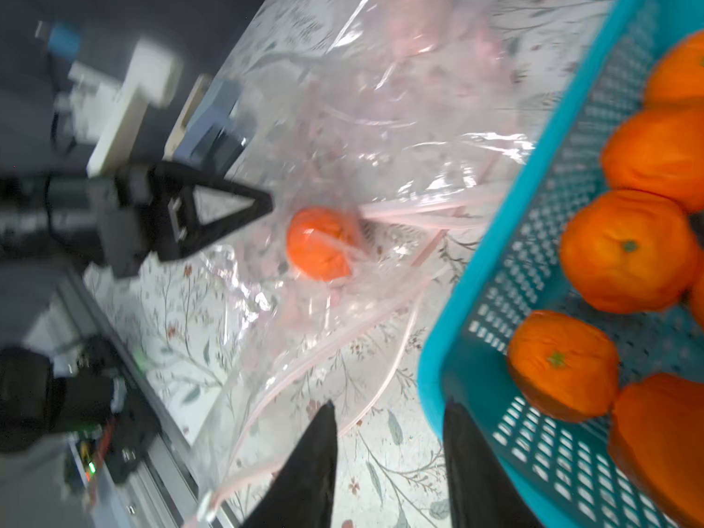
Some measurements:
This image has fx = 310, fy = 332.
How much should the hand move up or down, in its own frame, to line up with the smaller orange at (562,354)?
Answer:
down: 5.3 centimeters
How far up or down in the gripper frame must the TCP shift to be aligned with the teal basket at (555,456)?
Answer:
down: 8.6 centimeters
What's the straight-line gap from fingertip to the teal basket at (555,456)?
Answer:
roughly 13.0 centimeters
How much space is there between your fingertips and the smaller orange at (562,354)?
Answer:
roughly 14.0 centimeters
